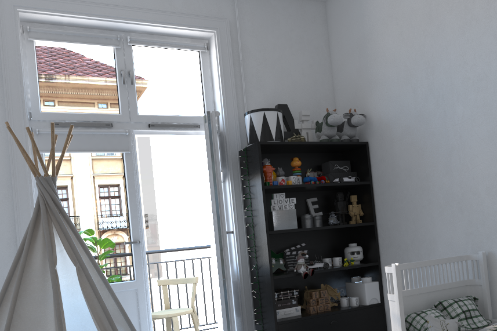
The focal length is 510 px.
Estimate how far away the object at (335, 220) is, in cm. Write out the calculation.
Endpoints: (313, 220), (354, 217)
Real span ≈ 31.2 cm
Apparent span = sqrt((354 - 313)^2 + (220 - 217)^2) = 41 px
Depth = focal length * real span / apparent span = 510 * 31.2 / 41 = 388.1 cm
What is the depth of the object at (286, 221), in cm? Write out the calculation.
Endpoints: (272, 220), (296, 218)
Real span ≈ 16.8 cm
Apparent span = sqrt((296 - 272)^2 + (220 - 218)^2) = 24 px
Depth = focal length * real span / apparent span = 510 * 16.8 / 24 = 357.0 cm
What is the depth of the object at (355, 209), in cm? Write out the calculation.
Endpoints: (354, 195), (357, 223)
Real span ≈ 21.9 cm
Apparent span = sqrt((357 - 354)^2 + (223 - 195)^2) = 28 px
Depth = focal length * real span / apparent span = 510 * 21.9 / 28 = 398.9 cm
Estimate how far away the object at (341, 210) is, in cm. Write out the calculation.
Endpoints: (342, 191), (340, 223)
Real span ≈ 24.5 cm
Apparent span = sqrt((342 - 340)^2 + (223 - 191)^2) = 32 px
Depth = focal length * real span / apparent span = 510 * 24.5 / 32 = 390.5 cm
